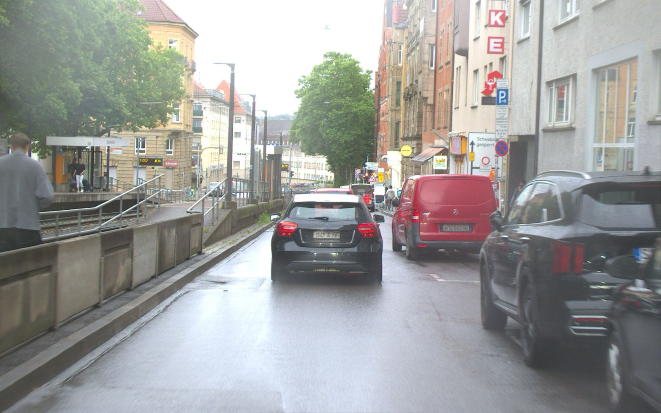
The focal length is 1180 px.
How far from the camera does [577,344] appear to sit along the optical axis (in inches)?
359

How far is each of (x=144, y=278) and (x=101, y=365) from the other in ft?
15.6

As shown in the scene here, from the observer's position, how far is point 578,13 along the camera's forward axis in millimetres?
33083

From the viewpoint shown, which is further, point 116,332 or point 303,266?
point 303,266

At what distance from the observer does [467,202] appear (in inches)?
963

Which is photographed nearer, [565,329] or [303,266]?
[565,329]

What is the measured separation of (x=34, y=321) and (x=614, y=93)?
20589 mm

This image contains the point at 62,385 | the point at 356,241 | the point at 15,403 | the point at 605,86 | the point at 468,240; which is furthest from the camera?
the point at 605,86

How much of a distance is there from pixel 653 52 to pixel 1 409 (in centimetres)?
1840

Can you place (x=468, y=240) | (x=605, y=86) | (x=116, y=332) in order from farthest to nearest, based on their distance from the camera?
(x=605, y=86), (x=468, y=240), (x=116, y=332)

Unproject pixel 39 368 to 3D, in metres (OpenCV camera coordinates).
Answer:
(-2.27, 1.30, 9.27)

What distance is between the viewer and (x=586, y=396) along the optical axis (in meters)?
9.20

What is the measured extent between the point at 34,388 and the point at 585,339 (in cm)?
414

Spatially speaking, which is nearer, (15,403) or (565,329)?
(15,403)

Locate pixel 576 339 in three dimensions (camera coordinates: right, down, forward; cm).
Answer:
(191, 105, 909)

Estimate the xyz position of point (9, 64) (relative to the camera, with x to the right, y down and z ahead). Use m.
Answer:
(-14.96, -6.44, 55.31)

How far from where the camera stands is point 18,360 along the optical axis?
9.14 meters

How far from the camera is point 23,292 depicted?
936cm

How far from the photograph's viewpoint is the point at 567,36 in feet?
107

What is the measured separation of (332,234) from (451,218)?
703 centimetres

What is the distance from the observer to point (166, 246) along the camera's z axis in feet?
55.6

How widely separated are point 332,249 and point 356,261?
15.7 inches

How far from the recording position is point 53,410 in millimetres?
8375
